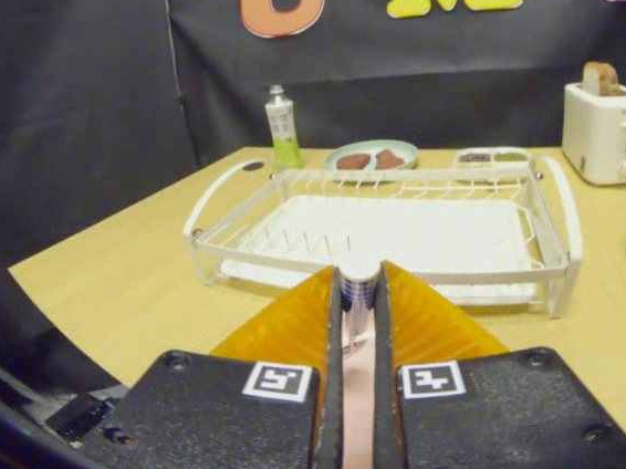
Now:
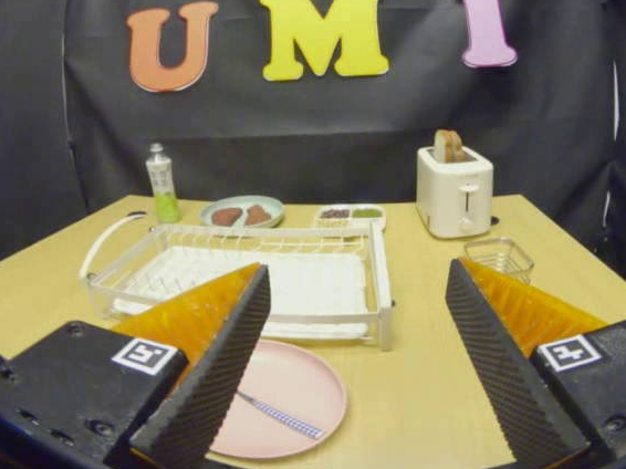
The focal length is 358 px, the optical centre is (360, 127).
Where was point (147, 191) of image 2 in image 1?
[265, 140]
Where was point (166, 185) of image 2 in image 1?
[287, 130]
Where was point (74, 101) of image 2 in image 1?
[180, 55]
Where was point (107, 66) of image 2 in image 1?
[216, 17]
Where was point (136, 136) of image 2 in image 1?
[252, 84]
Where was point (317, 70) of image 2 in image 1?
[446, 4]
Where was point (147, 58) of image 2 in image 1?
[259, 4]
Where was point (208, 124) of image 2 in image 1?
[330, 66]
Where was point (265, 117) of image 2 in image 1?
[392, 57]
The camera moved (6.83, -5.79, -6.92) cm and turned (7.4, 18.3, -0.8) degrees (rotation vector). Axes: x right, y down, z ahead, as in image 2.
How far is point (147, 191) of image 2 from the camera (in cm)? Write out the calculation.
In image 1: (265, 140)
Lens distortion: too large to triangulate
Estimated depth ≈ 97.9 cm
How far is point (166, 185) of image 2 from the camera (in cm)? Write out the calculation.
In image 1: (287, 130)
Lens distortion: too large to triangulate
Estimated depth ≈ 73.2 cm
